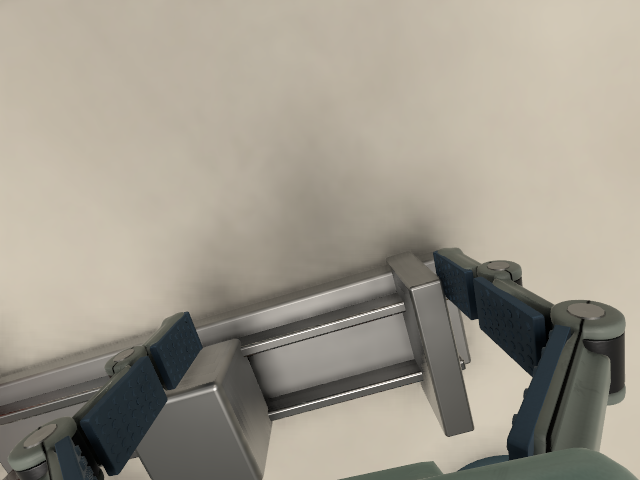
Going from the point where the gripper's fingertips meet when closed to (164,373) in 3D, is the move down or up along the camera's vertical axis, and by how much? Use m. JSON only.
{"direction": "down", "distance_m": 0.028}

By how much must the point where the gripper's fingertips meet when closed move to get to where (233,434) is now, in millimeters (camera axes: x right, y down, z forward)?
(-42, 69, -10)

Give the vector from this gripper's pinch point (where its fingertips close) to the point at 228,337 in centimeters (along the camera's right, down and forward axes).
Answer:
(-5.9, 3.2, 3.5)

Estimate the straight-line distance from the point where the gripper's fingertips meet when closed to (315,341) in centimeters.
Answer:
5.1

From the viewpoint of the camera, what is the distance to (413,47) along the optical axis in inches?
6.92

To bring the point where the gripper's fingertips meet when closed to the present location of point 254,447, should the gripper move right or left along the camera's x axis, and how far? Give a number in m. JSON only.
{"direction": "left", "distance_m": 0.033}

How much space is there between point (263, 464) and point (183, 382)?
0.068m

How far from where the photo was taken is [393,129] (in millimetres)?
186

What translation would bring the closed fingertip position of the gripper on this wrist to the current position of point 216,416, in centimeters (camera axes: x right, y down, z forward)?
(-5.0, 5.7, -1.3)

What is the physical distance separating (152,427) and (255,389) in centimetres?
5.9

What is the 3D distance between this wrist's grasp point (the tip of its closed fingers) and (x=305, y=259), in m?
0.044

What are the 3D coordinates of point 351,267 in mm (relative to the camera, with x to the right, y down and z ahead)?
(22, 19, 207)

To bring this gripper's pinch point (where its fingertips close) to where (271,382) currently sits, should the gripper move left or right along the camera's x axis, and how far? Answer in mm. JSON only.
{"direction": "left", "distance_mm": 31}

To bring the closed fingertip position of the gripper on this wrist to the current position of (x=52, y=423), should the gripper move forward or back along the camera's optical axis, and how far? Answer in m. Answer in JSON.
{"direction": "back", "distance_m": 0.070}

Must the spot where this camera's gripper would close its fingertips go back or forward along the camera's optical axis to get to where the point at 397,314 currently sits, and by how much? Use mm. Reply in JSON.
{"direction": "forward", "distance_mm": 33}

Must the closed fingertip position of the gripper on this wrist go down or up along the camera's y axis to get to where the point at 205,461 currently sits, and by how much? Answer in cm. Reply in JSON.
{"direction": "down", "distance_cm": 8.6}

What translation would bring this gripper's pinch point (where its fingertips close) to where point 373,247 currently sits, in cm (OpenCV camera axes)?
(4.0, -2.9, 3.7)

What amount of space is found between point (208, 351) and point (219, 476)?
66 millimetres

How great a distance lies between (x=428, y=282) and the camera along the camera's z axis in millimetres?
153

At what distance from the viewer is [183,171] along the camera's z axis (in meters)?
0.190
